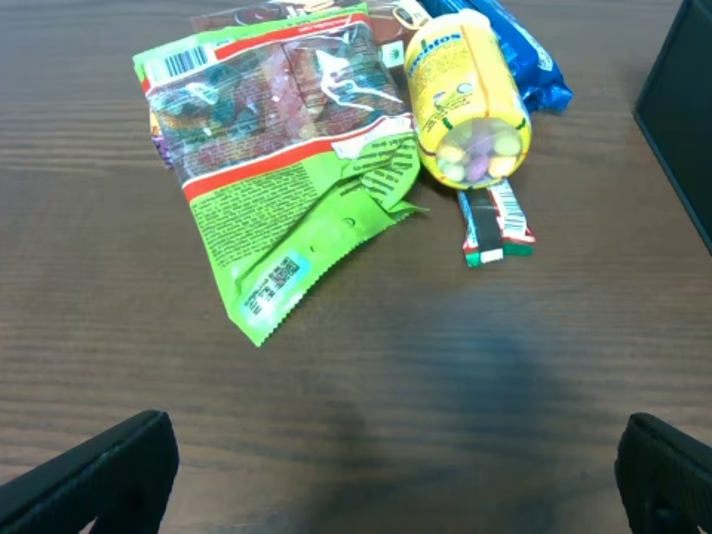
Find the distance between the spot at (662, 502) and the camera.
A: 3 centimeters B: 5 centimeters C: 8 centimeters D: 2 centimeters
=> C
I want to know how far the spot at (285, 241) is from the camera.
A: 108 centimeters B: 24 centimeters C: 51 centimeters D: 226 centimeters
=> B
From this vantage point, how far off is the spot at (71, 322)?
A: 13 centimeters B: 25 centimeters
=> B
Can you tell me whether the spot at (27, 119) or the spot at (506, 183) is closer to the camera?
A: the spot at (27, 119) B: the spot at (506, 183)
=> B
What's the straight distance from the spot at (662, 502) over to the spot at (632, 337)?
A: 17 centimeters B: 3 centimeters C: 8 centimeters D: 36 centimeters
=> A
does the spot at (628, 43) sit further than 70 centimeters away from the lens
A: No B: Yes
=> A
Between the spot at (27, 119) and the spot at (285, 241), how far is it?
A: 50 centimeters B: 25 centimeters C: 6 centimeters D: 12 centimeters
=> B
